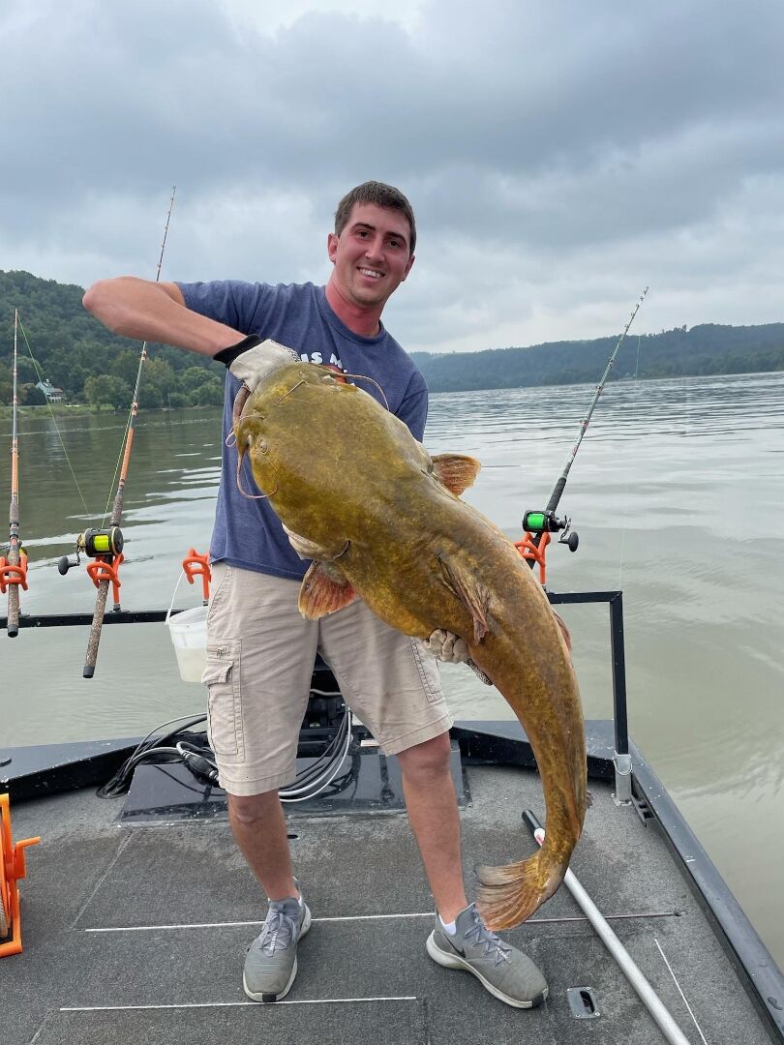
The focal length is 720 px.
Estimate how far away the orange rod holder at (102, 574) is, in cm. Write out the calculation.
Opposite edges: (116, 555), (116, 609)
Real span ≈ 24.2 cm
Apparent span = 609 − 555 = 54 px
Distance = focal length × real span ÷ apparent span = 720 × 24.2 ÷ 54 = 322.7 cm
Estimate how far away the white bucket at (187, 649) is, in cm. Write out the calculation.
Opposite edges: (191, 608), (188, 683)
Real span ≈ 35.5 cm
Apparent span = √((191 − 188)² + (683 − 608)²) = 75 px
Distance = focal length × real span ÷ apparent span = 720 × 35.5 ÷ 75 = 340.8 cm
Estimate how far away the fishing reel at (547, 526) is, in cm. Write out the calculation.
Opposite edges: (521, 525), (578, 535)
Real span ≈ 25.7 cm
Apparent span = √((578 − 521)² + (535 − 525)²) = 58 px
Distance = focal length × real span ÷ apparent span = 720 × 25.7 ÷ 58 = 319.0 cm
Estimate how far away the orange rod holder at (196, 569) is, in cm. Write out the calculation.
Opposite edges: (198, 551), (203, 604)
Real span ≈ 25.4 cm
Apparent span = √((203 − 198)² + (604 − 551)²) = 53 px
Distance = focal length × real span ÷ apparent span = 720 × 25.4 ÷ 53 = 345.1 cm
